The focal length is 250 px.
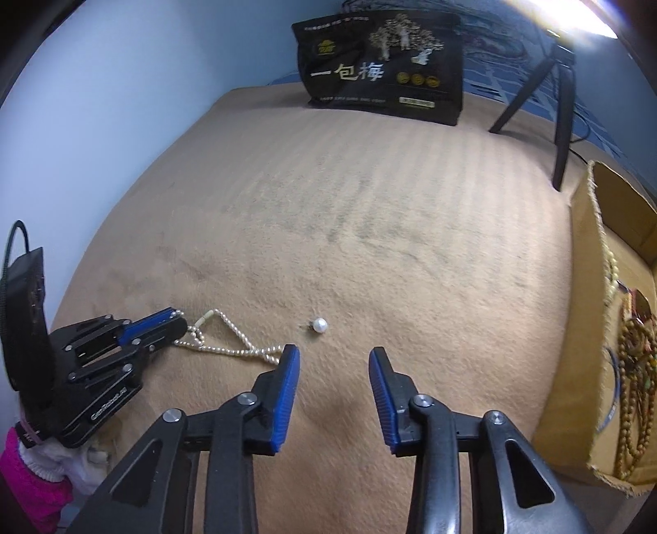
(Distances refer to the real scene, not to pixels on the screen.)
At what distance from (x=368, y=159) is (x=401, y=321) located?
0.574ft

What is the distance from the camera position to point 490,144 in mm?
227

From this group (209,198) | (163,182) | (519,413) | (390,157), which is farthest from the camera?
(163,182)

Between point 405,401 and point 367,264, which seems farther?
point 367,264

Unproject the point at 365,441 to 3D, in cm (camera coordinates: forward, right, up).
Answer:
(12.4, 2.0, -8.9)

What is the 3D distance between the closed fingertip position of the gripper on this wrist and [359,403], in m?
0.036

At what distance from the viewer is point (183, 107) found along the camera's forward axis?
15.06 inches

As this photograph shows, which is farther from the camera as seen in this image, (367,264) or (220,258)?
(220,258)

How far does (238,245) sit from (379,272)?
0.125m

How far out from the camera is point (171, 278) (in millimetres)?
212

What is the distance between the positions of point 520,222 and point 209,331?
0.906ft

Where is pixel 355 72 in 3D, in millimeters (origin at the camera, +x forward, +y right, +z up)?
(262, 35, 302)

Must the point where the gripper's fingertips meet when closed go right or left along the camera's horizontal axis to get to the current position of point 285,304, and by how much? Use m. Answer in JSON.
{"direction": "left", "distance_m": 0.033}

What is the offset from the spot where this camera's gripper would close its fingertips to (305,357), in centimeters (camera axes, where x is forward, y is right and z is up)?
(2.5, -1.7, -0.9)

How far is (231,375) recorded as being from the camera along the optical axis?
6.20 inches

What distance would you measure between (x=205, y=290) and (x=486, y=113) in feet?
1.454

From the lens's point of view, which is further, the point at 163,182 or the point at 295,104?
the point at 295,104

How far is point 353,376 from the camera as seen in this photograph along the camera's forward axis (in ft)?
0.471

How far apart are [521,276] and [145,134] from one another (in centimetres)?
62.9

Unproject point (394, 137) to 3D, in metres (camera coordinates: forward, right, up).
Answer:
(0.252, 0.075, 0.172)

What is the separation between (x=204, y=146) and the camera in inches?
13.45

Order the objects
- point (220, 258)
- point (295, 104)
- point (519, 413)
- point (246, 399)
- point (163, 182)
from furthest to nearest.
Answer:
point (295, 104)
point (163, 182)
point (220, 258)
point (519, 413)
point (246, 399)

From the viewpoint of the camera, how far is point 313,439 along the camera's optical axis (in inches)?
5.10

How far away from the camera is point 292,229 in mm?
208

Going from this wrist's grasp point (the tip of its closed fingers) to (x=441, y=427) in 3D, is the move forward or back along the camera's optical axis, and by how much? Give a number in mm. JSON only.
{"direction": "back", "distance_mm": 68}

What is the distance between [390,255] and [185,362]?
178 mm

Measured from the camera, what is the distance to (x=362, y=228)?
7.66 inches
